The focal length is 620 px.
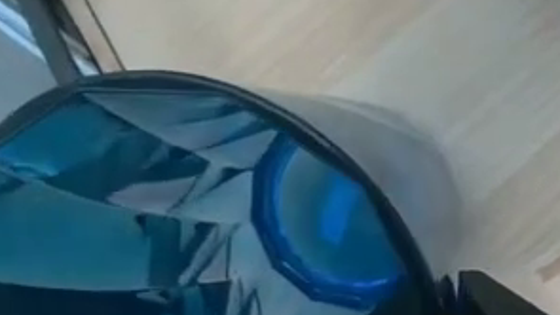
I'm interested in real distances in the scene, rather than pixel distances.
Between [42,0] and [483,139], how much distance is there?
6.60 inches

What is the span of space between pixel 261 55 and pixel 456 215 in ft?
0.300

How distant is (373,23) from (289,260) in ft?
0.290

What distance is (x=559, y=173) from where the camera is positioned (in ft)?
0.557

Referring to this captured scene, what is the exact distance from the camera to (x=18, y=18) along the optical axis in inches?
18.43

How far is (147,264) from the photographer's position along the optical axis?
0.158 m

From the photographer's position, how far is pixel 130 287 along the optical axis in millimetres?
156

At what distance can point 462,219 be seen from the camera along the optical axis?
0.608 ft

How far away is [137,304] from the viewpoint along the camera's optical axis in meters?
0.156

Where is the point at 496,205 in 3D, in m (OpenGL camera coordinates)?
(0.066, -0.015, -0.180)

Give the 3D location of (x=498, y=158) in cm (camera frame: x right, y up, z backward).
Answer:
(6.6, 0.0, -18.0)

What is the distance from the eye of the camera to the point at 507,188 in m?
0.178

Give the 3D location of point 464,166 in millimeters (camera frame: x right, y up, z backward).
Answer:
(57, -3, -186)

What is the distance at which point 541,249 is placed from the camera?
17.2 centimetres

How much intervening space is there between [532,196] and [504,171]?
11mm

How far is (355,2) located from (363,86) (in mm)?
28

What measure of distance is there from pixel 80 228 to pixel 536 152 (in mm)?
125

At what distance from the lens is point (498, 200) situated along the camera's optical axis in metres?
0.179
